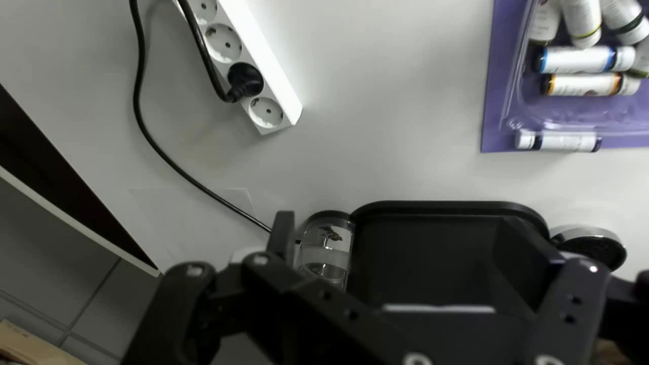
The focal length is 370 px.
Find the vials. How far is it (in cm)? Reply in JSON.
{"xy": [577, 59], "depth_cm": 33.3}
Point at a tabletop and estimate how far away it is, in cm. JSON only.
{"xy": [385, 147], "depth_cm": 46.4}
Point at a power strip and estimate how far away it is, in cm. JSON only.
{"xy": [271, 66], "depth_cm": 40.0}
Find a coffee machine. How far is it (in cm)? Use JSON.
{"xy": [426, 248], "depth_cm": 47.7}
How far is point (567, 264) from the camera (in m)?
0.117
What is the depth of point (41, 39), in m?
0.449
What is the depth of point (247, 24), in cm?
37.6
